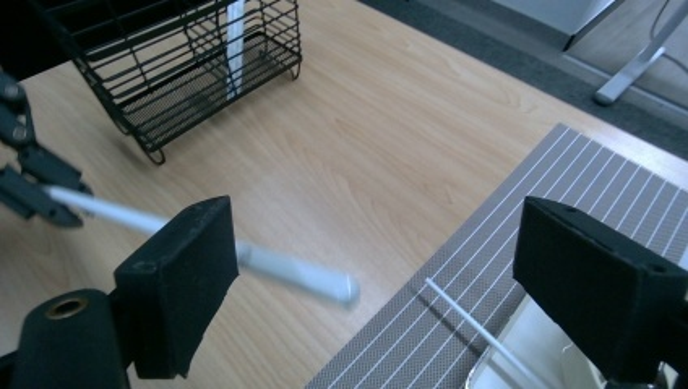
Could you figure out which of the spot at pixel column 237, row 347 and the spot at pixel column 541, row 57 is farther away?

The spot at pixel column 541, row 57 is more distant.

Looking at this photo, what's the depth of the spot at pixel column 232, row 99?

The spot at pixel column 232, row 99 sits about 37.3cm away.

Let me check the distance from the spot at pixel column 161, row 143 to the spot at pixel column 570, row 368.

37.5cm or so.

From where the camera is, is the spot at pixel column 531, row 166 the more distant one compared to the spot at pixel column 657, row 106? True or false?

False.

In this image, which is closer: the spot at pixel column 161, row 143 or the spot at pixel column 570, row 368?

The nearer one is the spot at pixel column 570, row 368.

